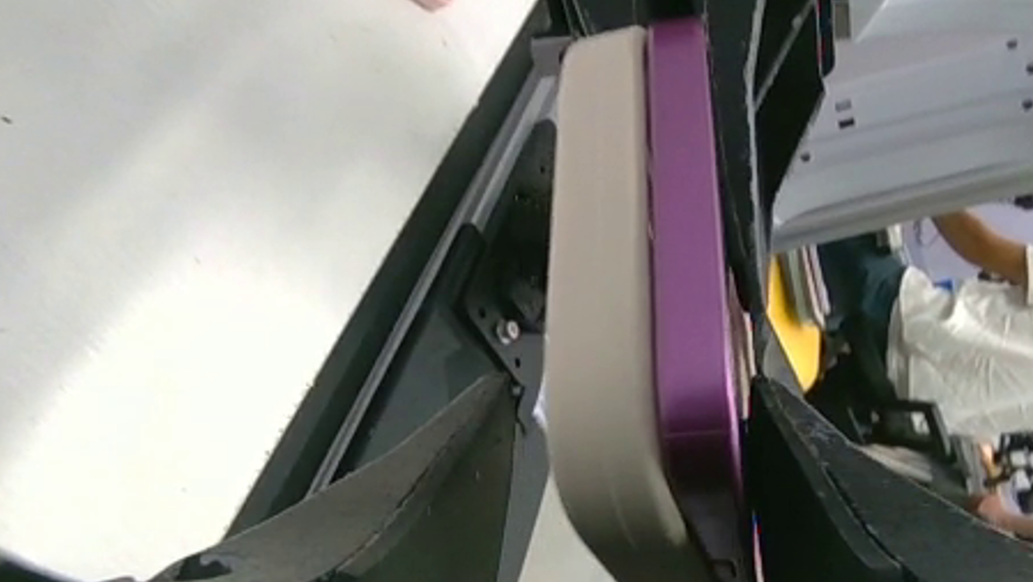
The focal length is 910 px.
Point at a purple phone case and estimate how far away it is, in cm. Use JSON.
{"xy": [695, 392], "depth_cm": 9.9}
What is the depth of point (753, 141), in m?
0.175
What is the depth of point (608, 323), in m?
0.105
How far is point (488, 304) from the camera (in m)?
0.501
